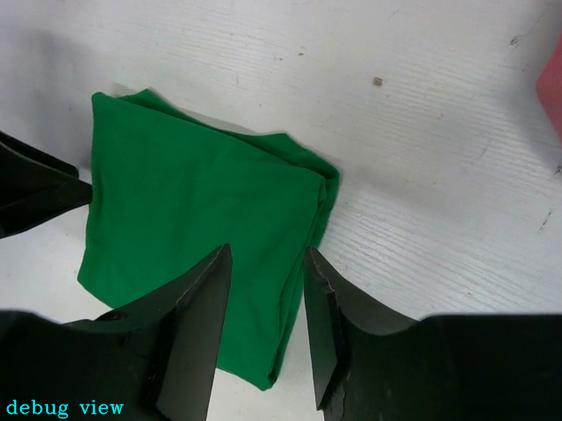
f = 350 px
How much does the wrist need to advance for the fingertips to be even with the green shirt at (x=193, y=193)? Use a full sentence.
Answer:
For the fingertips to be even with the green shirt at (x=193, y=193), the arm must advance 103 mm.
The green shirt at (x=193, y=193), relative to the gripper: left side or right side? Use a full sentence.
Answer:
With respect to the fingers, the green shirt at (x=193, y=193) is located on the left.
